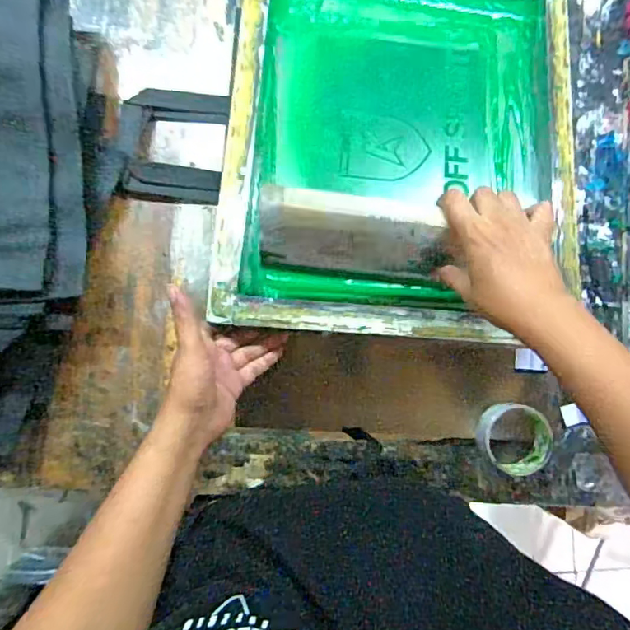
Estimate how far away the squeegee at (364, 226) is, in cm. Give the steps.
Opposite edges: (259, 223), (446, 243)
True size ≈ 17.7 cm
Apparent size = √((446 - 259)² + (243 - 223)²) = 188 px
Focal length ≈ 510 px
Distance from the camera = focal length · true size / apparent size = 510 · 17.7 / 188 = 48.0 cm
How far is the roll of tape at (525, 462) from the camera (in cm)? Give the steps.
Opposite edges: (475, 439), (553, 439)
True size ≈ 9.8 cm
Apparent size = 553 - 475 = 78 px
Distance from the camera = focal length · true size / apparent size = 510 · 9.8 / 78 = 64.1 cm
